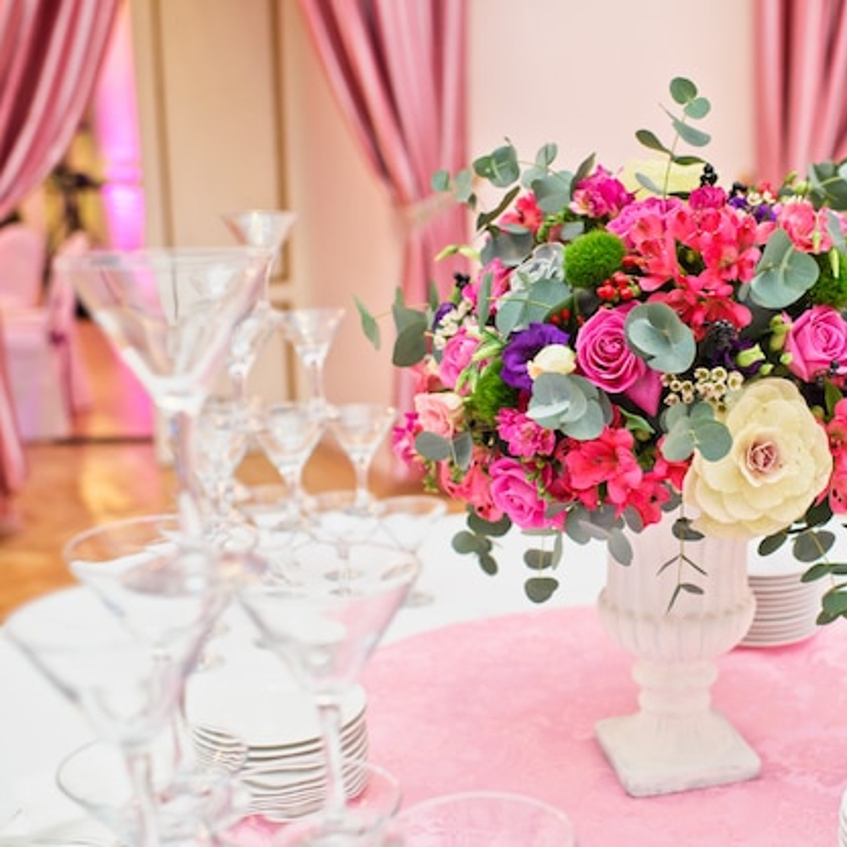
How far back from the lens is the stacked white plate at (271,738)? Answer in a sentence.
The photo places the stacked white plate at (271,738) at a depth of 1.5 metres.
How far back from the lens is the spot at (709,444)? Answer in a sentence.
The photo places the spot at (709,444) at a depth of 1.4 metres.
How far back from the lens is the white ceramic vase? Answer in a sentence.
The photo places the white ceramic vase at a depth of 1.5 metres.
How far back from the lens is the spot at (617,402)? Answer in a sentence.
The photo places the spot at (617,402) at a depth of 1.4 metres.
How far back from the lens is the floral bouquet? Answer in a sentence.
The photo places the floral bouquet at a depth of 1.4 metres.
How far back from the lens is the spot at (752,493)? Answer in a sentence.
The photo places the spot at (752,493) at a depth of 1.4 metres.
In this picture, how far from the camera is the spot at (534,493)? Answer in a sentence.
The spot at (534,493) has a depth from the camera of 1.4 metres.
